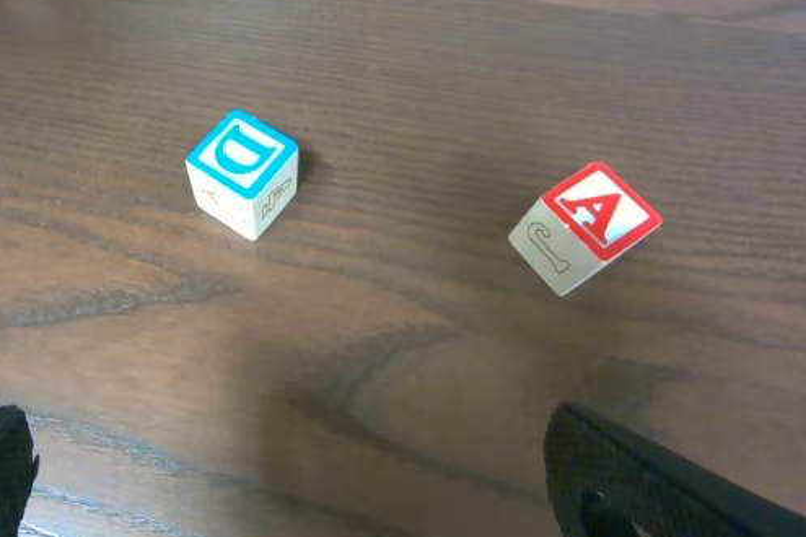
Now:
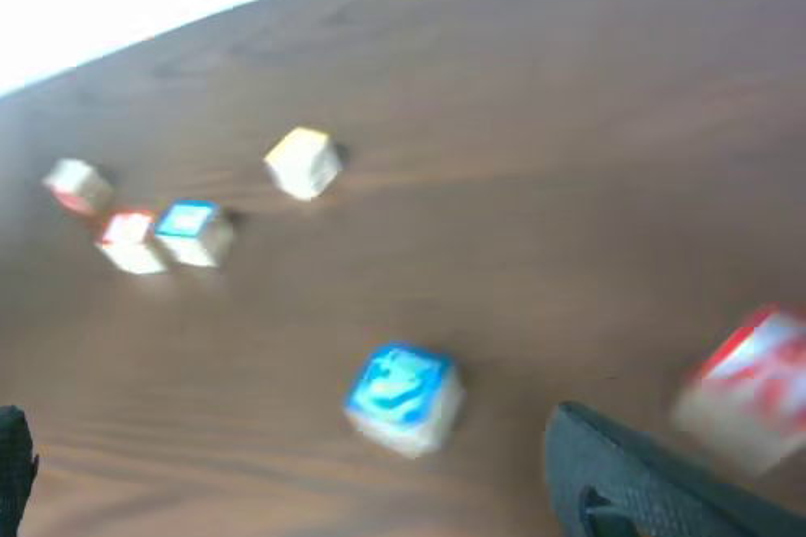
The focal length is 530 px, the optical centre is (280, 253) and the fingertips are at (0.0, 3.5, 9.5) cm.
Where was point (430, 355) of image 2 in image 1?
[277, 135]
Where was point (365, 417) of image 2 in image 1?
[207, 175]
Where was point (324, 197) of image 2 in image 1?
out of view
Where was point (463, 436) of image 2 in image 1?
[290, 225]
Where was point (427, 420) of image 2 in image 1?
[263, 198]
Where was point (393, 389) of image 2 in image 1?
[239, 156]
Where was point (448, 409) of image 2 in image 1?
[282, 196]
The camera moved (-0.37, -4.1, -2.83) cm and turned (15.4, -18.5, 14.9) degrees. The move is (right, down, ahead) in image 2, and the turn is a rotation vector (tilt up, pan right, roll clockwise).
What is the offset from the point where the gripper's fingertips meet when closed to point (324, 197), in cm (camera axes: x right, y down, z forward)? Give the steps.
In image 1: out of view, so can't triangulate
Depth by eye ≈ 34.0 cm
Right of the camera = (x - centre x) × depth / focal length = (324 - 280) × 34.0 / 530 = 2.8 cm
Down from the camera = (y - centre y) × depth / focal length = (197 - 253) × 34.0 / 530 = -3.6 cm
From the fingertips = (right, down, depth) - fingertips = (2.8, -3.6, 34.0) - (0.0, 3.5, 9.5) = (2.8, -7.1, 24.5) cm
Would the fingertips close on that exact spot? no
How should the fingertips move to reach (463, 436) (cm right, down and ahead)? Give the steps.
In image 1: (290, 225)
Lens distortion: small
With the camera's turn undone = (290, 225) rotated by (-15.4, 18.5, -14.9) degrees = (481, 346)
Parallax in y = 346 - 436 = -90 px
Pixels from centre = 346 - 253 = 93 px
Depth = (focal length × move down - pixels from centre × move ahead) / parallax = (530 × (-4.1) - 93 × (-2.83)) / (-90) = (-2173 - (-263.19)) / (-90) = -1909.81 / (-90) = 21.2 cm
Right of the camera = (x - centre x) × depth / focal length = (463 - 280) × 21.2 / 530 = 7.3 cm
Down from the camera = (y - centre y) × depth / focal length = (436 - 253) × 21.2 / 530 = 7.3 cm
From the fingertips = (right, down, depth) - fingertips = (7.3, 7.3, 21.2) - (0.0, 3.5, 9.5) = (7.3, 3.8, 11.7) cm
Would the fingertips close on that exact spot? no
